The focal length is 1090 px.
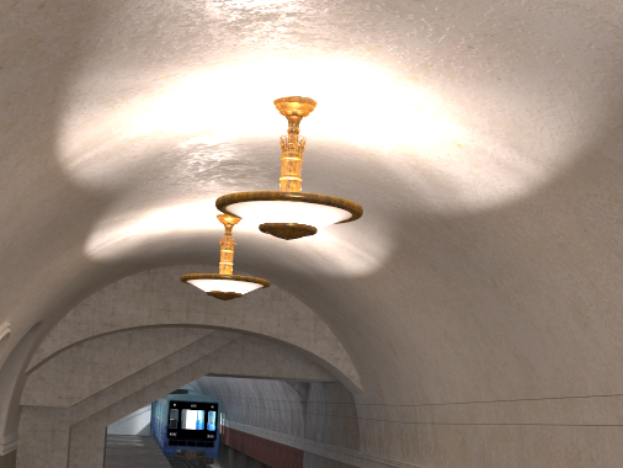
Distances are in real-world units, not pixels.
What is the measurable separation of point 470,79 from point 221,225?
6.87 m

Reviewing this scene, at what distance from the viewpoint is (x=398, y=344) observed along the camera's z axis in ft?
45.6

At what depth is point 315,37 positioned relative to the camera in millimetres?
6243

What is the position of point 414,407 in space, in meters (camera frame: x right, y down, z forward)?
(1.35, 2.27, 14.27)

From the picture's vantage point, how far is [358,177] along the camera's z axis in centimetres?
943

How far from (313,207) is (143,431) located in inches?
1893

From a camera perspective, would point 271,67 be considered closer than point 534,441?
Yes

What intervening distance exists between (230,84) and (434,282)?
4.62 meters

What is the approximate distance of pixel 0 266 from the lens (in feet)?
29.7

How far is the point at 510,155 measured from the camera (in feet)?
24.1

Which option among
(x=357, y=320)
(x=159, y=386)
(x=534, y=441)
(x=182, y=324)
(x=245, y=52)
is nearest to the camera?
(x=245, y=52)

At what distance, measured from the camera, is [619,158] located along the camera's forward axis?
21.1 feet

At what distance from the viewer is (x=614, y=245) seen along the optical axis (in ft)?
24.0

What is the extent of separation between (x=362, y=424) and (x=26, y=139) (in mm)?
12028

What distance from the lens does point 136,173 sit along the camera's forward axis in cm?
905

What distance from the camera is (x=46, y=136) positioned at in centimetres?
656

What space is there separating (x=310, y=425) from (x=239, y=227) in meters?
10.6

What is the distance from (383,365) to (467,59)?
369 inches

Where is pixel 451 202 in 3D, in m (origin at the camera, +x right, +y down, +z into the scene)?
(1.13, -0.25, 8.88)

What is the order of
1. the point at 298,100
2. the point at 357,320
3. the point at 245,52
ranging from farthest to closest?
the point at 357,320 > the point at 298,100 > the point at 245,52

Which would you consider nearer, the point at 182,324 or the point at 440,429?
the point at 440,429

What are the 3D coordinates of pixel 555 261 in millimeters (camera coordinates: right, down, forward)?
(1836, 212, 8265)

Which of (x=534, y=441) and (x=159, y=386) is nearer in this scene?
(x=534, y=441)
